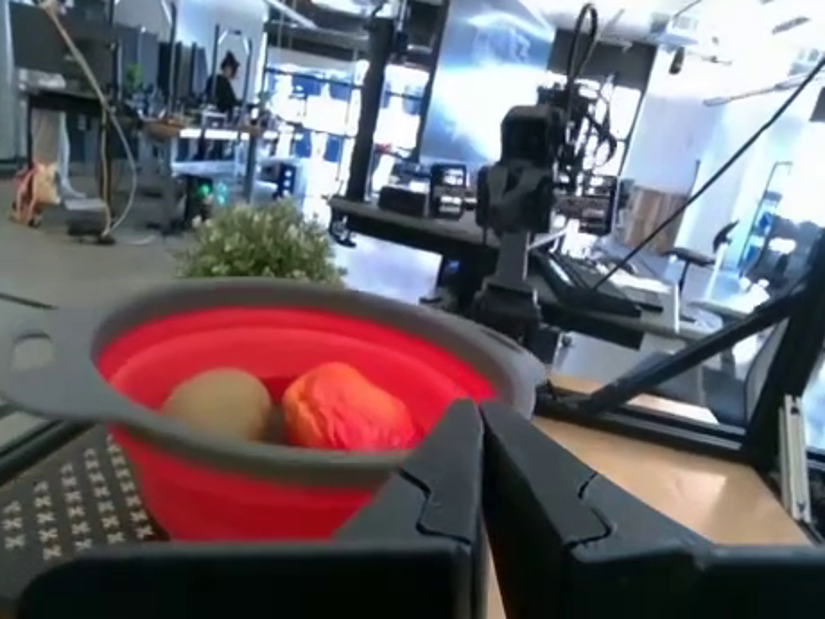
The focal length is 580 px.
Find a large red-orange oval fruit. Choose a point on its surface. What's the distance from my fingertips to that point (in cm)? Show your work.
Where the fingertips would meet: pixel (474, 420), depth ≈ 11.0 cm
Large red-orange oval fruit: pixel (347, 417), depth ≈ 26.2 cm
Ahead = object depth - fingertip depth = 26.2 - 11.0 = 15.2 cm
Right of the fingertips ≈ -4.3 cm
Down from the fingertips ≈ 2.5 cm
Distance = √(ahead² + right² + down²) = √(15.2² + (-4.3)² + 2.5²) = 16.0 cm
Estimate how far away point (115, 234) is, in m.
4.599
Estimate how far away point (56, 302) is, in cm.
312.3
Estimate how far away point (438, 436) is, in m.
0.088
